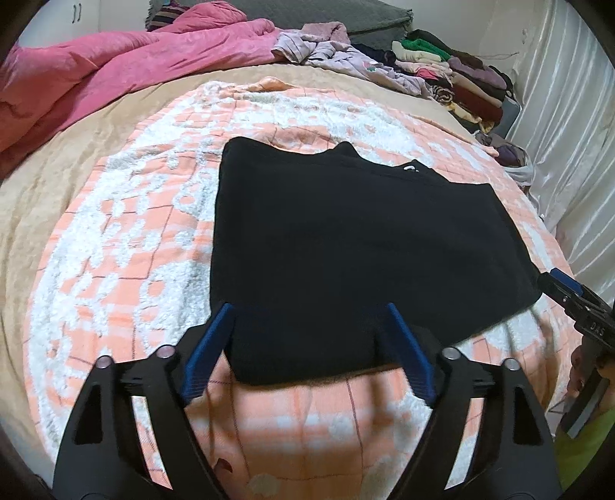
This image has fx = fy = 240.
Measured from the camera, the farther of the point at x=435, y=130 and the black garment at x=358, y=246 is the point at x=435, y=130.
Of the orange-and-white fleece blanket at x=127, y=246 and the point at x=419, y=198, the one with the larger depth is the point at x=419, y=198.
From the viewpoint of this photo, the point at x=106, y=272 is 14.6 cm away.
